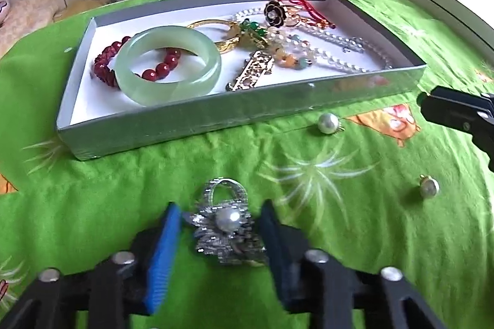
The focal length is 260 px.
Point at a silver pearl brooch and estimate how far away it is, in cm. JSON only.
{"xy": [224, 234], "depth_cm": 11.4}
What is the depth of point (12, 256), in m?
0.107
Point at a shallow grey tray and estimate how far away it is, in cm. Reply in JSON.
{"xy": [116, 133], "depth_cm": 13.9}
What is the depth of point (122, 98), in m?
0.180
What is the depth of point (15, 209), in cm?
12.5
